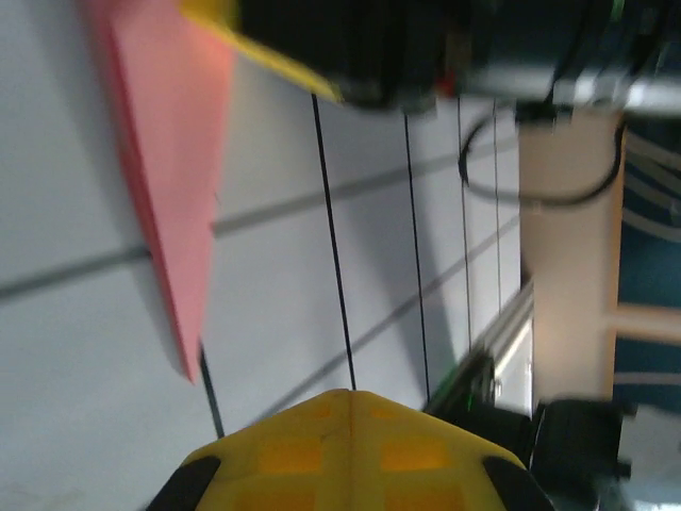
1. What depth does the camera see pixel x=438, y=323 at?
37.9 centimeters.
2. What depth does the camera see pixel x=533, y=291 at?
64.3 centimeters.
3. What depth does the camera see pixel x=56, y=266 at?
13.7 centimeters.
4. What depth does the camera see pixel x=580, y=412 at?
33.8 centimeters.
